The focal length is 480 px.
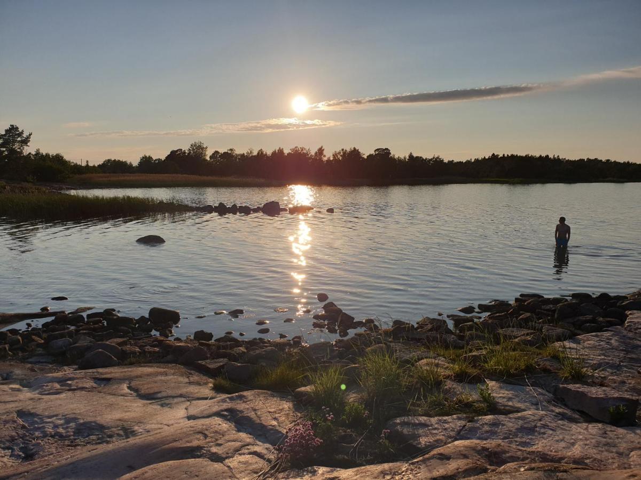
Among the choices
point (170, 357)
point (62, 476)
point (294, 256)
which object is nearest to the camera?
point (62, 476)

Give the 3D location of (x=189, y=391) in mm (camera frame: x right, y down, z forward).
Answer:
(-2366, 2742, 8750)

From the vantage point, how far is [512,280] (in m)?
20.3

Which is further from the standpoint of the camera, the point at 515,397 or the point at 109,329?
the point at 109,329

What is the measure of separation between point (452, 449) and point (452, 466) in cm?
44

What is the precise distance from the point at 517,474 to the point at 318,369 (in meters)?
4.44

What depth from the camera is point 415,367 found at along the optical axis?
834cm

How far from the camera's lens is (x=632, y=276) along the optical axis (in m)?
21.1

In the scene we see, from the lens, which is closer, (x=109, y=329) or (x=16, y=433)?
(x=16, y=433)

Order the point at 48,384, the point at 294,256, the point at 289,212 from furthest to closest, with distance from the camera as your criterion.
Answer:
the point at 289,212 > the point at 294,256 > the point at 48,384

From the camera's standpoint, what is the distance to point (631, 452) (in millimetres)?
5598

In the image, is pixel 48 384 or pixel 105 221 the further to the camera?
pixel 105 221

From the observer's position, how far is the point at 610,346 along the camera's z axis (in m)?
10.4

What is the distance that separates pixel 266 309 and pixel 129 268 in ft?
34.6

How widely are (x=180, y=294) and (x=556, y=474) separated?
630 inches

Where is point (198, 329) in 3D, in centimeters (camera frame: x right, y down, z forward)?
(-363, 267, 1441)

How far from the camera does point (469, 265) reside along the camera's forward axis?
23250mm

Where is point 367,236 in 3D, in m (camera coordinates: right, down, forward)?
(3.38, -0.29, 35.03)

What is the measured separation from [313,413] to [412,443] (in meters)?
1.61

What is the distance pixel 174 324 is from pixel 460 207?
1998 inches

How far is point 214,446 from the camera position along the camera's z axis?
20.1ft

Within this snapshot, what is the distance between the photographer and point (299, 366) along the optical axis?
1002 cm

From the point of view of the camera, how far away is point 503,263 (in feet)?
77.7
